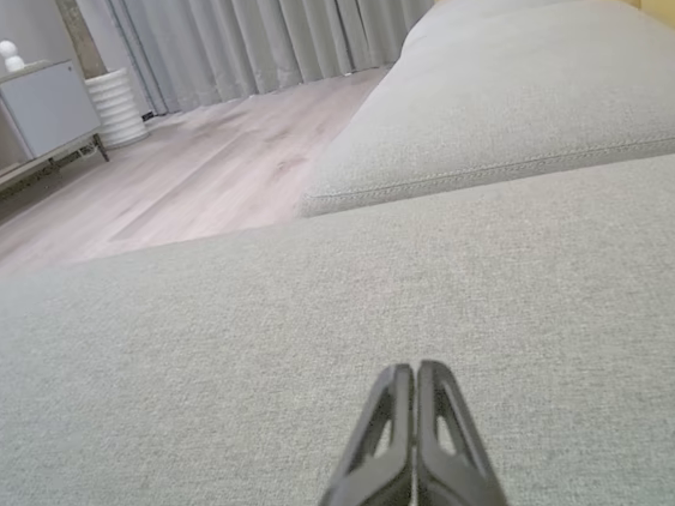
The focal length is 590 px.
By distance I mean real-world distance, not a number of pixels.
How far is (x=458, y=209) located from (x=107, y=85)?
3271 mm

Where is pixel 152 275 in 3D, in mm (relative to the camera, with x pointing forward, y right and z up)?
(450, -133, -17)

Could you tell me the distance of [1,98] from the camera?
8.586 feet

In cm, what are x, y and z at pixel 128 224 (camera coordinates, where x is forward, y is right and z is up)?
(203.9, -67.2, 8.4)

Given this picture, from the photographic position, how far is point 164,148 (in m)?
3.106

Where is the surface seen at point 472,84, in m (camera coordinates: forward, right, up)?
(0.795, 0.179, 0.220)

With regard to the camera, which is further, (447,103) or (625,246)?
(447,103)

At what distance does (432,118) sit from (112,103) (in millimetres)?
2967

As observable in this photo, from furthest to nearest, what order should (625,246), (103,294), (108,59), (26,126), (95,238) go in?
1. (108,59)
2. (26,126)
3. (95,238)
4. (103,294)
5. (625,246)

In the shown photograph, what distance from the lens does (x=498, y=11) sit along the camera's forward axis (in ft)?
5.498

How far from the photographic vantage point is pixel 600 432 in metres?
0.190

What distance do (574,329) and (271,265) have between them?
213mm

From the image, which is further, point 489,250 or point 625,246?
point 489,250

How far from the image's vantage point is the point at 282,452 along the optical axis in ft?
0.749

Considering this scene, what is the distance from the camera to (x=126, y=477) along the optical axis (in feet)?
0.803

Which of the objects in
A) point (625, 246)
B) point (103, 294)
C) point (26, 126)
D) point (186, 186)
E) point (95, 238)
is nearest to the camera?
point (625, 246)

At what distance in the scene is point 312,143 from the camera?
2.383 metres

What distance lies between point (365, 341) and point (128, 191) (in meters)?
2.369

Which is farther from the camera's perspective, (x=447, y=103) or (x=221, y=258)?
(x=447, y=103)

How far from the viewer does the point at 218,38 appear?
387.4 cm

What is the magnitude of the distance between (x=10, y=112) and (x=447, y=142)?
8.161ft

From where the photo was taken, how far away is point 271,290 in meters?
0.356

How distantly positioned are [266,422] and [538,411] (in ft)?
0.369
